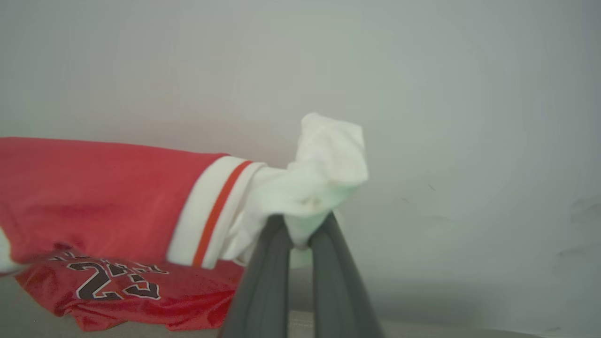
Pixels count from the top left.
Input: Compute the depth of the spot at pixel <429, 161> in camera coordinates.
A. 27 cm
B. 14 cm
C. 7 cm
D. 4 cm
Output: A
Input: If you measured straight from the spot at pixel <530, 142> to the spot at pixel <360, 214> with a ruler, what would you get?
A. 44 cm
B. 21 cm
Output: B
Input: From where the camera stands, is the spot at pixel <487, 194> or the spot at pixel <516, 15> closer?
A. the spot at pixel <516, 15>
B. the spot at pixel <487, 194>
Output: A
